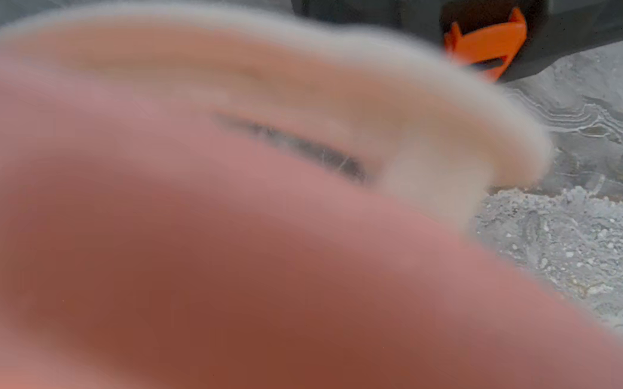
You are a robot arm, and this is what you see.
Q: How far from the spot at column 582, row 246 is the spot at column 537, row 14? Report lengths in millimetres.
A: 117 mm
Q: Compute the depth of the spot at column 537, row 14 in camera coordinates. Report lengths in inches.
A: 6.4 in
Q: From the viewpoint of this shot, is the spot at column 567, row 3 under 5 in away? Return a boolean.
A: false
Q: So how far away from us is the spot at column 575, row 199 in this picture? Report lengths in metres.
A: 0.206 m
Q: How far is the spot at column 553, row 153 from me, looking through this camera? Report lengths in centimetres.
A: 21.1 cm
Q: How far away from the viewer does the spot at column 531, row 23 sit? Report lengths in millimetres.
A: 166 mm
